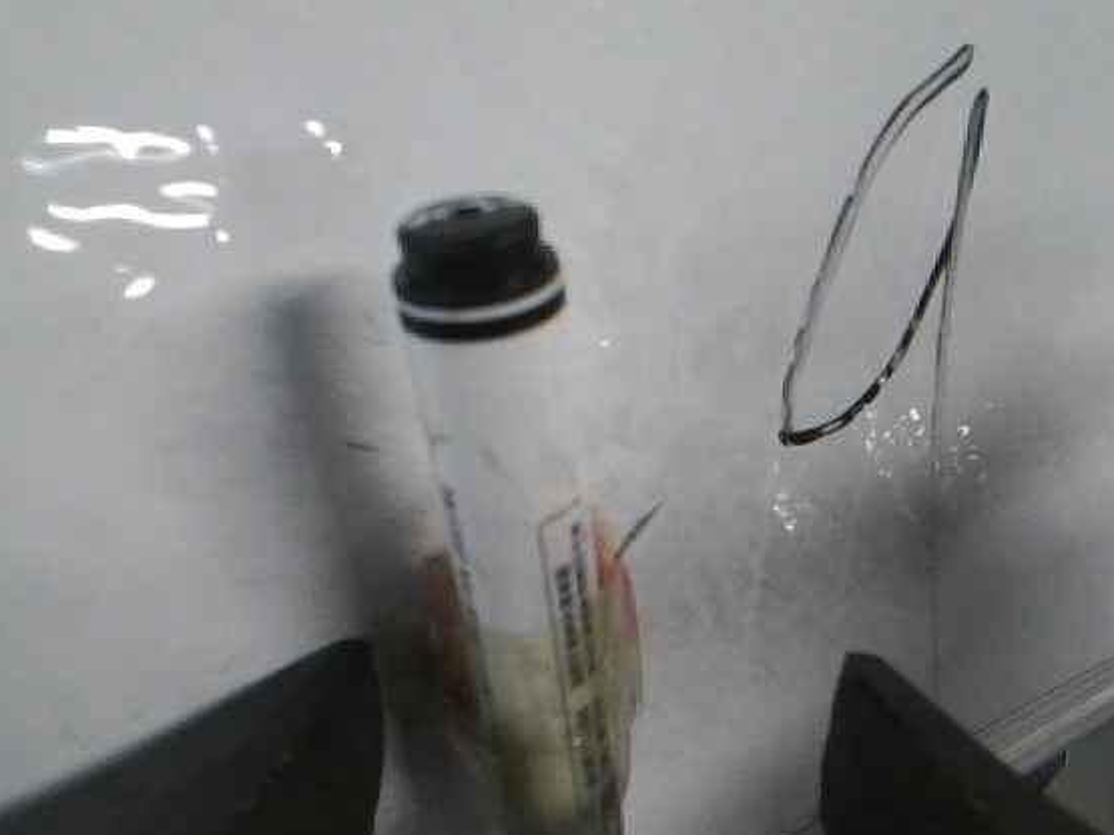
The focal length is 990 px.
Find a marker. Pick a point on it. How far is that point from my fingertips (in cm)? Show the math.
Where the fingertips would meet: pixel (601, 718), depth ≈ 11.6 cm
Marker: pixel (476, 275), depth ≈ 8.8 cm
Ahead = object depth - fingertip depth = 8.8 - 11.6 = -2.8 cm
Right of the fingertips ≈ -1.1 cm
Down from the fingertips ≈ -4.7 cm
Distance = sqrt(ahead^2 + right^2 + down^2) = sqrt((-2.8)^2 + (-1.1)^2 + (-4.7)^2) = 5.6 cm
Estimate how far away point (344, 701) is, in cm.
9.9
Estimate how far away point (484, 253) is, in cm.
8.8
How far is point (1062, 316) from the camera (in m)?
0.214
